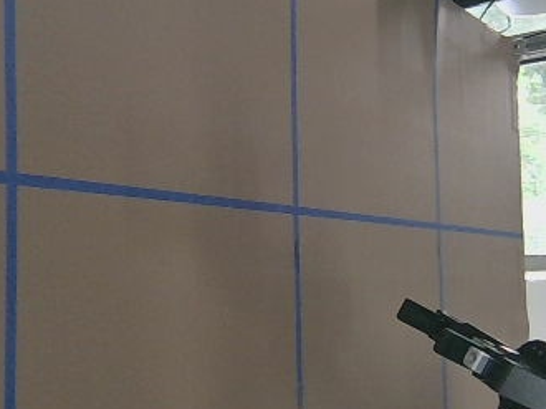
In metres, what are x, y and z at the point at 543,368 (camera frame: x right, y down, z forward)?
(0.256, 0.155, 0.721)

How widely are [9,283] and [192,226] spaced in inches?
8.64

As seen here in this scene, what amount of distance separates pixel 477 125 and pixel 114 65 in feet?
2.793

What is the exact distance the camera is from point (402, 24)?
3.913ft

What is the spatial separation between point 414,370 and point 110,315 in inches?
23.61

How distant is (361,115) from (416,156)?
16.8 cm

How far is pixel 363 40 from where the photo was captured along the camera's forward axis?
109.2 cm

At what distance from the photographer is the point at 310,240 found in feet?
3.139

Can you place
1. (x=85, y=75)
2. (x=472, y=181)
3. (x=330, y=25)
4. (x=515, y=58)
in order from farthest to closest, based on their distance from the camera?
(x=515, y=58) > (x=472, y=181) > (x=330, y=25) > (x=85, y=75)

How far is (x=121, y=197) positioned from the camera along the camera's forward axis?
719 mm

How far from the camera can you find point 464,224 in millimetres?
1325

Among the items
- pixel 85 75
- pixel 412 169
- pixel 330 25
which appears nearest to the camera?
pixel 85 75

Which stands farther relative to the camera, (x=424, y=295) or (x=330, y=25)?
(x=424, y=295)

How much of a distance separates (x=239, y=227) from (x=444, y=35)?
64.3 centimetres

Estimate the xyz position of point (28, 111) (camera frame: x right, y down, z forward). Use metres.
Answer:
(-0.203, -0.077, 0.645)

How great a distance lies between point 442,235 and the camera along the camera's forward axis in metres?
1.257

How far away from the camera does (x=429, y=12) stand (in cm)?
127.0

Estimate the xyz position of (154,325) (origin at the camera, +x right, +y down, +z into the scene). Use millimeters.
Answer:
(-114, 117, 741)

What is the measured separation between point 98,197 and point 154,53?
164 millimetres

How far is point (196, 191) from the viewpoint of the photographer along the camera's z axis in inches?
31.51

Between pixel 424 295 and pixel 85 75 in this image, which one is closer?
pixel 85 75

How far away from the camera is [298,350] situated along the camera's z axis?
924 millimetres

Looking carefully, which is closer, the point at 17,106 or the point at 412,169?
the point at 17,106
